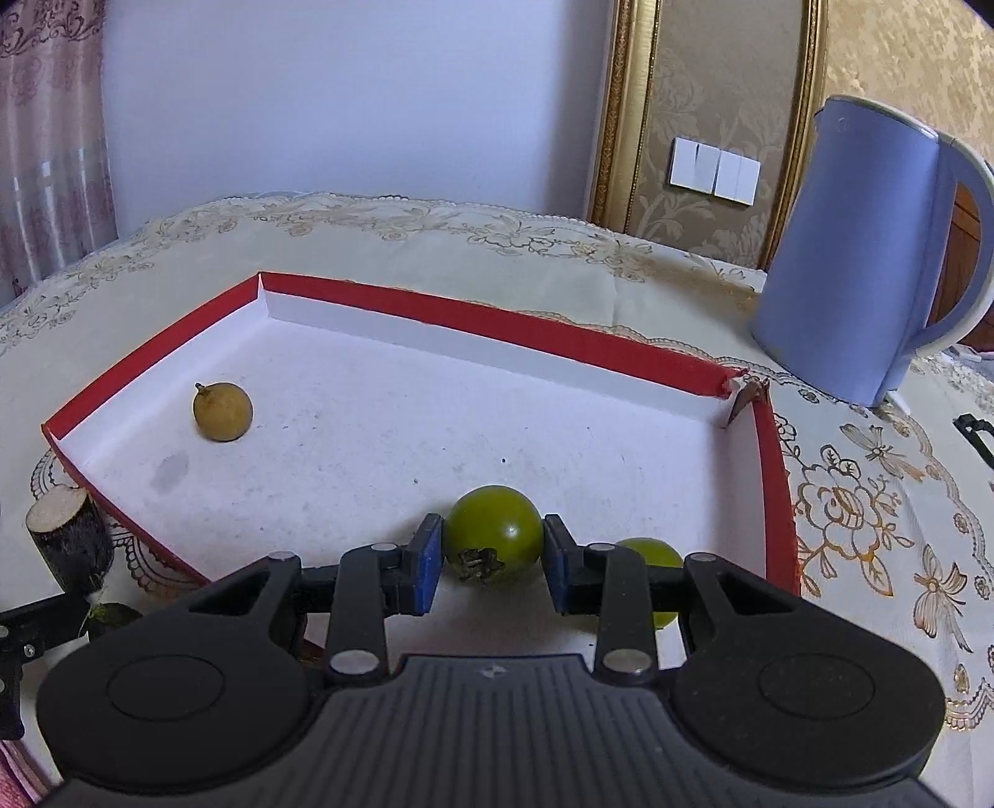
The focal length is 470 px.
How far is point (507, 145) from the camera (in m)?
0.762
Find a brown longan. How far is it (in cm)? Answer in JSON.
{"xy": [222, 412], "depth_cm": 18.4}
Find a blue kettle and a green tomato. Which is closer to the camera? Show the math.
Blue kettle: pixel (869, 249), depth: about 22.6 cm
Green tomato: pixel (494, 533), depth: about 12.4 cm
Compare the depths: 12.4 < 22.6
Answer: green tomato
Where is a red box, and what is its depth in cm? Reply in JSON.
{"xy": [497, 321], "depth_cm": 24.7}
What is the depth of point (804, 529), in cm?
18.3
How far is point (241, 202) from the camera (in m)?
0.580
